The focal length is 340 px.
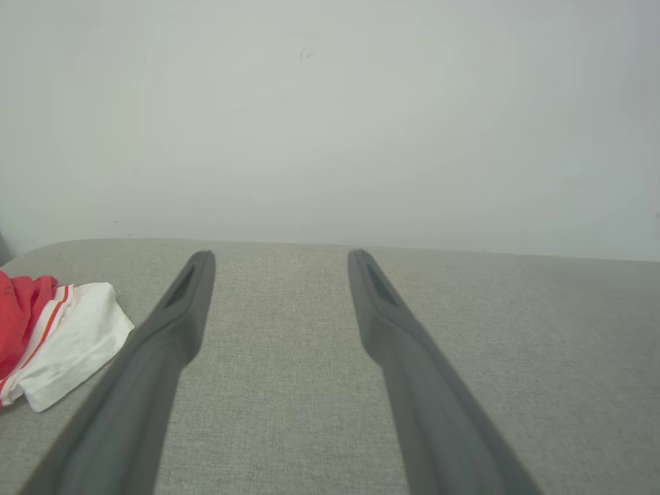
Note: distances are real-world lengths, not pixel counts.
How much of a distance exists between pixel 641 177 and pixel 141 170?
0.964 metres

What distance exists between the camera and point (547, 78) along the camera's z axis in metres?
0.584

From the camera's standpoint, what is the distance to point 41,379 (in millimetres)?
217

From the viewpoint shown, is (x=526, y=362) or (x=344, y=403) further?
(x=526, y=362)

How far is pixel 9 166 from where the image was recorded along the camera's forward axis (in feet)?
1.869

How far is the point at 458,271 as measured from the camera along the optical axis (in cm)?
44.9

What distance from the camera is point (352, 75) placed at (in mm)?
555

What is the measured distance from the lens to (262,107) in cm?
56.5

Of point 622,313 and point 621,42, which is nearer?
point 622,313

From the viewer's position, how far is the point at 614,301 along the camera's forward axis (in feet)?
1.371

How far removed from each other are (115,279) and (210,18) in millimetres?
425

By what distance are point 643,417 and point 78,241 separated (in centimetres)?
65.7

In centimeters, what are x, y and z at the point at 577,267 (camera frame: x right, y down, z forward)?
(34.2, 2.8, 49.6)

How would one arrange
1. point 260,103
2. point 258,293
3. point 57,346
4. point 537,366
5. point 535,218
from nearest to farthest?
point 57,346
point 537,366
point 258,293
point 260,103
point 535,218

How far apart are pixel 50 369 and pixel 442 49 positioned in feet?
2.142

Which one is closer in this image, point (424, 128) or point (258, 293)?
point (258, 293)

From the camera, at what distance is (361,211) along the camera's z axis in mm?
672

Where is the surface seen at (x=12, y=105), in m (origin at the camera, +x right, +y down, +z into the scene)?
(-0.569, -0.255, 0.518)

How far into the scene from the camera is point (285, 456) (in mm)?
217

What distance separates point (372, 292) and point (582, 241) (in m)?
0.833

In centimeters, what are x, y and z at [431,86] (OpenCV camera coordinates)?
(17.0, -27.2, 57.5)

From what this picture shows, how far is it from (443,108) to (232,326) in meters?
0.511

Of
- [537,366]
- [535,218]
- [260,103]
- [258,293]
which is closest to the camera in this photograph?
[537,366]
